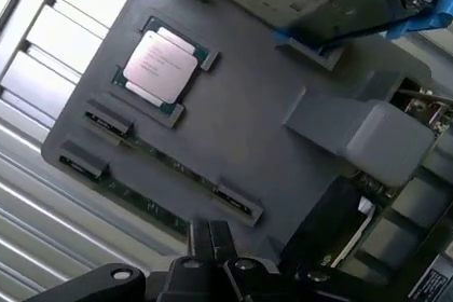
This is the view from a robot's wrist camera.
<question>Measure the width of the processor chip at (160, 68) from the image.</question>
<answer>4.3 centimetres</answer>
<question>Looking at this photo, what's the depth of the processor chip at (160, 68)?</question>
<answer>29.4 centimetres</answer>
